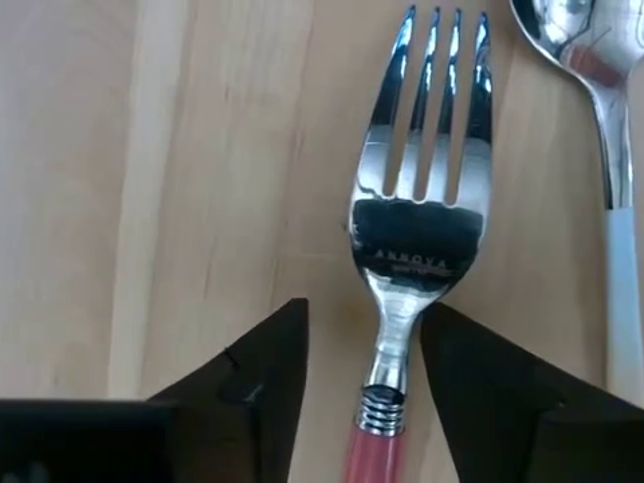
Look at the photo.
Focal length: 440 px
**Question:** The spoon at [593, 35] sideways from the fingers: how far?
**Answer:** Right by 4.6 centimeters

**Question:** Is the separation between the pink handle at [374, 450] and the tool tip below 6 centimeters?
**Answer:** Yes

